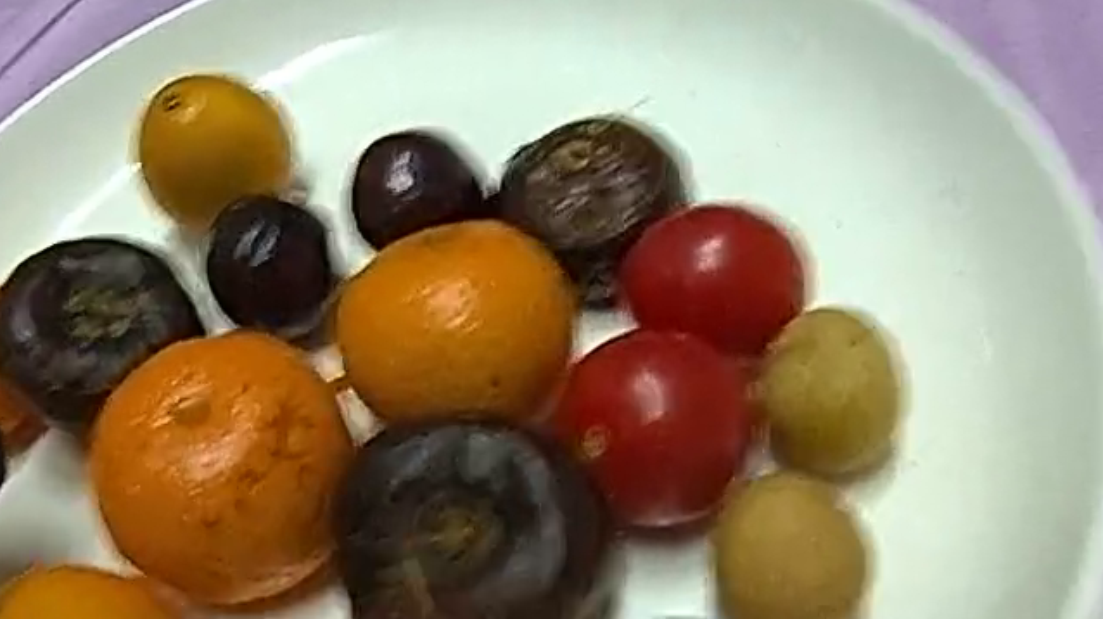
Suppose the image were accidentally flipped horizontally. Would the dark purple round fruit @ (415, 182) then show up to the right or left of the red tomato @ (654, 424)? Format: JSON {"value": "right"}
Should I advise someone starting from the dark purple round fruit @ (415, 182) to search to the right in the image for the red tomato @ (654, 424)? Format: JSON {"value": "yes"}
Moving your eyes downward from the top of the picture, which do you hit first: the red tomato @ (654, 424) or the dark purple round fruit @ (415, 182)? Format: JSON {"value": "the dark purple round fruit"}
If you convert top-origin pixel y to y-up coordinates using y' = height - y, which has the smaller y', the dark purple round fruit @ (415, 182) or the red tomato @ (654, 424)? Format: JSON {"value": "the red tomato"}
